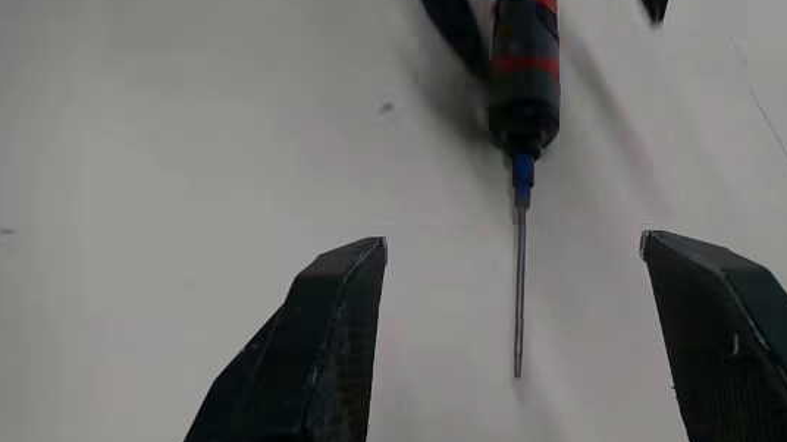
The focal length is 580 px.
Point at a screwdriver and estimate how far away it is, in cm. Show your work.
Location: (526, 43)
Edge pixels: (492, 138), (551, 141)
Size in pixels = sqrt((551 - 492)^2 + (141 - 138)^2) = 59 px
Physical size ≈ 2.5 cm
Depth = focal length * physical size / size in pixels = 580 * 2.5 / 59 = 24.6 cm
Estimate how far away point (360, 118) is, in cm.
26.1
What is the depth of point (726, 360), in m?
0.07
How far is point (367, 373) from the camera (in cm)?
8.8
